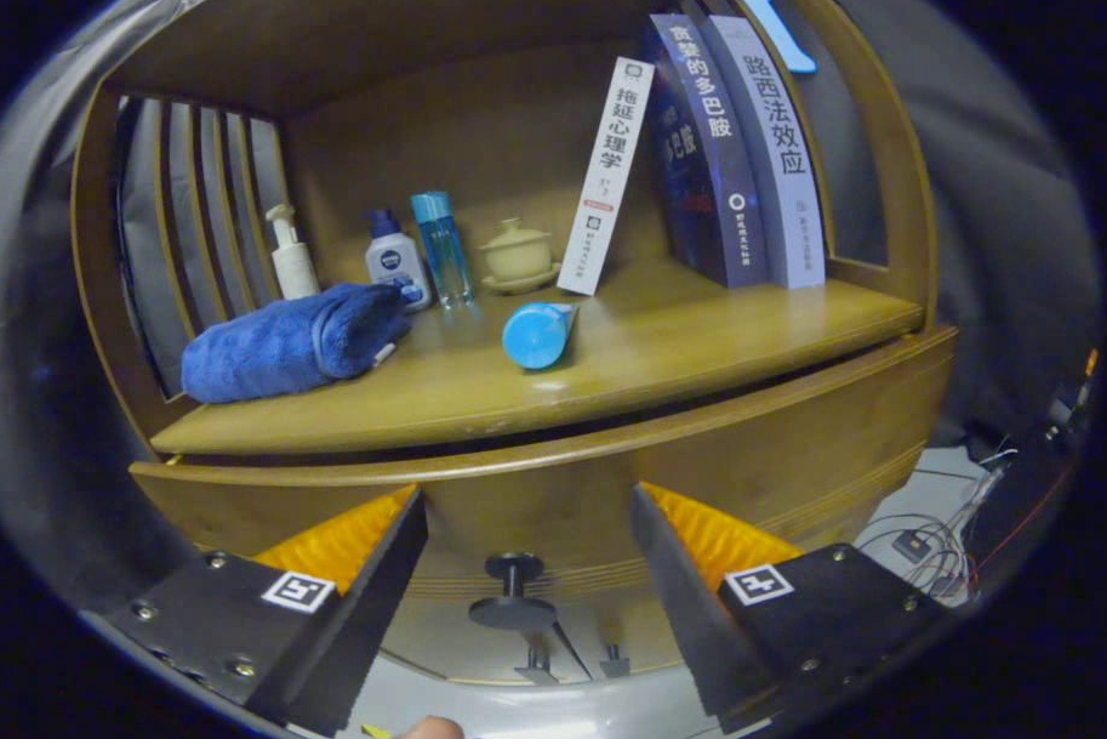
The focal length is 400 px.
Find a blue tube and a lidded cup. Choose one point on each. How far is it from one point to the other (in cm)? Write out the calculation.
Blue tube: at (538, 334), depth ≈ 18.7 cm
Lidded cup: at (519, 253), depth ≈ 38.2 cm
Gap in the image plane ≈ 9.7 cm
Depth gap = 38.2 - 18.7 = 19.5 cm
Total distance = √(gap in the image plane² + depth gap²) = √(9.7² + 19.5²) = 21.8 cm
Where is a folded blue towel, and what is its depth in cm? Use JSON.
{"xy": [292, 345], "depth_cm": 22.1}
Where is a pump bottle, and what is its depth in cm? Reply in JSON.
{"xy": [292, 253], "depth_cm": 38.6}
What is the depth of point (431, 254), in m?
0.403
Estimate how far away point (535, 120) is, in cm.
42.1
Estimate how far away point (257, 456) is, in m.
0.180
